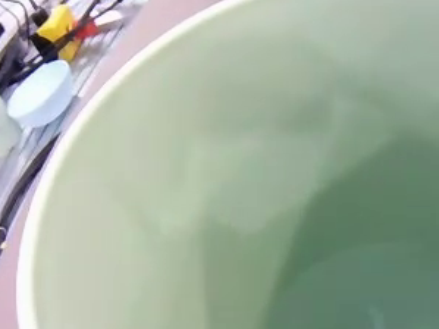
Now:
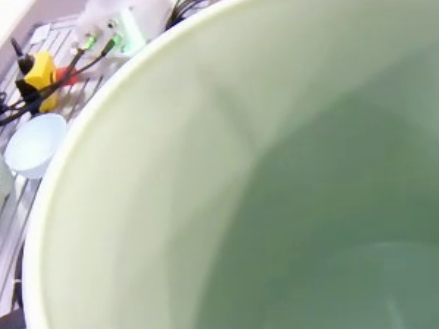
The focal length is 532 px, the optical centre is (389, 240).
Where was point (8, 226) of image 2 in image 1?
[7, 175]
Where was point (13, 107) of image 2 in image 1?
[31, 63]
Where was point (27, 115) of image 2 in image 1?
[41, 67]
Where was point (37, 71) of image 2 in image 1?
[51, 22]
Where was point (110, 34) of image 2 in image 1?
out of view
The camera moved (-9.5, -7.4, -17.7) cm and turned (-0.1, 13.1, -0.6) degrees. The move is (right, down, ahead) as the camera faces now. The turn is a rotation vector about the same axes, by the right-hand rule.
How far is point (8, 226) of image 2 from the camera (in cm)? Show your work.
Match in image 1: (7, 175)
Lens distortion: too large to triangulate
Estimated depth ≈ 64.6 cm
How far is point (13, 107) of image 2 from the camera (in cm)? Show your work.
Match in image 1: (31, 63)
Lens distortion: too large to triangulate
Estimated depth ≈ 73.0 cm
